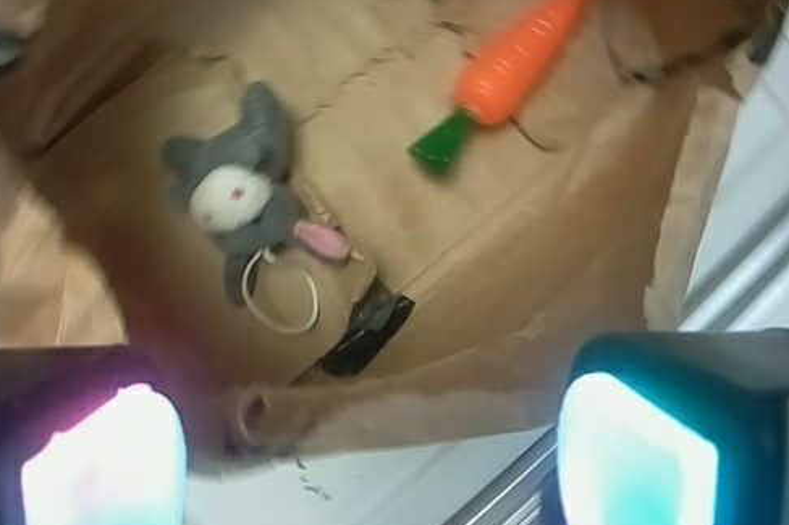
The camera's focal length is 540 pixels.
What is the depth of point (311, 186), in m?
0.248
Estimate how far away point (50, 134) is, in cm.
23.4
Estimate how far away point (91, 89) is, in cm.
23.8
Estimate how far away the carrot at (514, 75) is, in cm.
24.1
